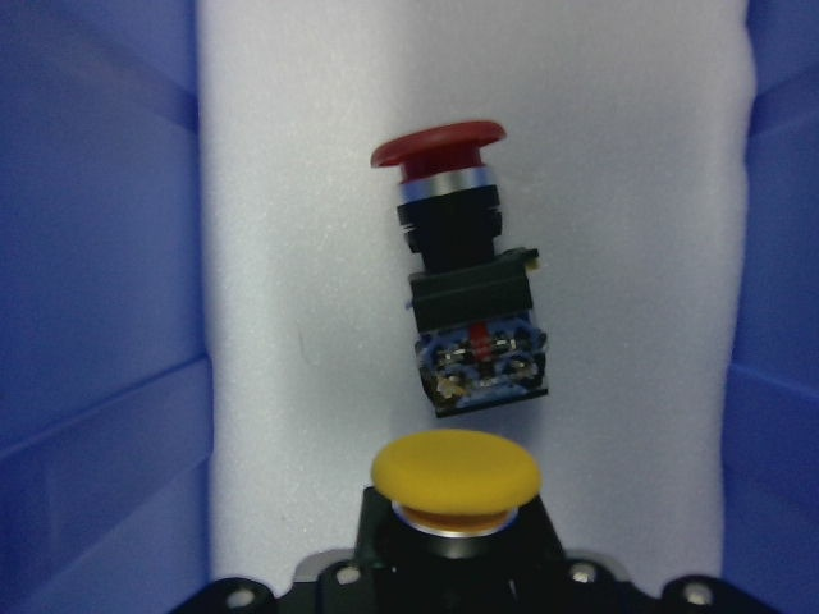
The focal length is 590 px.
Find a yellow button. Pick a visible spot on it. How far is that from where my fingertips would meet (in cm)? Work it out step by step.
Where the fingertips would meet: at (458, 522), depth ≈ 16.0 cm
Yellow button: at (451, 472), depth ≈ 14.0 cm
Ahead = object depth - fingertip depth = 14.0 - 16.0 = -2.0 cm
Right of the fingertips ≈ -0.3 cm
Down from the fingertips ≈ -1.9 cm
Straight-line distance = √(ahead² + right² + down²) = √((-2.0)² + (-0.3)² + (-1.9)²) = 2.8 cm
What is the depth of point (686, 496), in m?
0.197
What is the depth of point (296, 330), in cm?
19.4
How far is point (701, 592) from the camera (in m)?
0.103
